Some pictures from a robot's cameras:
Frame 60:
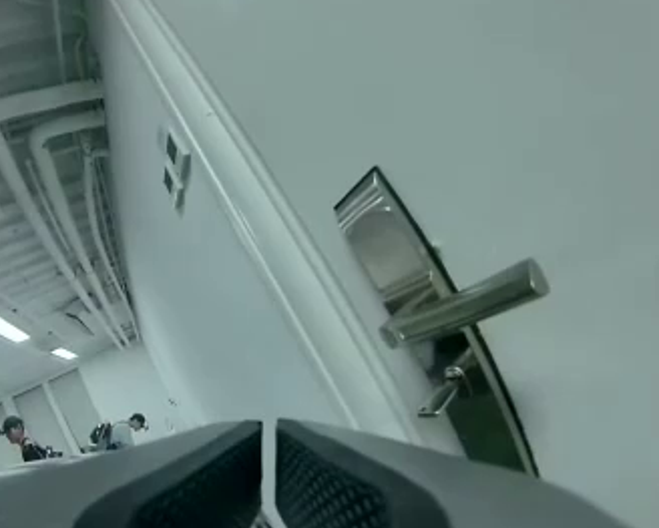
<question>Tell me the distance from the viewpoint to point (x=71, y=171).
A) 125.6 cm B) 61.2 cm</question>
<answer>A</answer>
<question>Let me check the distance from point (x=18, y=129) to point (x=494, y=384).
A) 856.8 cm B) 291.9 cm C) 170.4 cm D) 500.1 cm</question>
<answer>C</answer>
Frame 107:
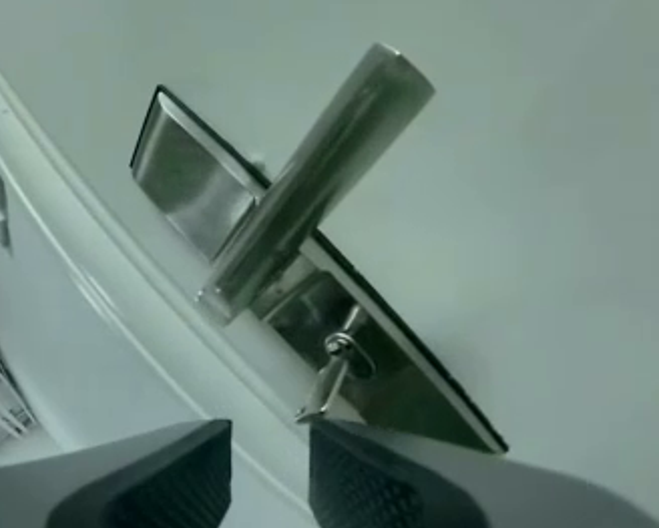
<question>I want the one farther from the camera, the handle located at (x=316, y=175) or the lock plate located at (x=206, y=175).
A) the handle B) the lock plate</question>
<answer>B</answer>
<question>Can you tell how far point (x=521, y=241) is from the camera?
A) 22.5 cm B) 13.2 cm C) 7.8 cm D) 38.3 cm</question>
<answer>B</answer>
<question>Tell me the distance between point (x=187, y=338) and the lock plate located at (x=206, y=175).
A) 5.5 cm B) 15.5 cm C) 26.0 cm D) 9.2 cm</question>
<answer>B</answer>
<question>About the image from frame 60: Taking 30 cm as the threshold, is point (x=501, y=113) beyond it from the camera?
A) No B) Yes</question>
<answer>A</answer>
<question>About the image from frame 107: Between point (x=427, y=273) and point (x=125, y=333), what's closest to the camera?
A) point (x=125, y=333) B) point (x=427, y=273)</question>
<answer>B</answer>
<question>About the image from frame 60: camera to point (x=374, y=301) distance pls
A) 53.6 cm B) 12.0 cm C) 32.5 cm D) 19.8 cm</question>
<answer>C</answer>
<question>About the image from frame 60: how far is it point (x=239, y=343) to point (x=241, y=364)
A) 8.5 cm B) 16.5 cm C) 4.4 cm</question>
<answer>A</answer>
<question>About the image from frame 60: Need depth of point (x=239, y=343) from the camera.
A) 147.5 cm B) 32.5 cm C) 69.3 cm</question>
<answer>C</answer>
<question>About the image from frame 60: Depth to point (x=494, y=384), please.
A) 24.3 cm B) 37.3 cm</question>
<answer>A</answer>
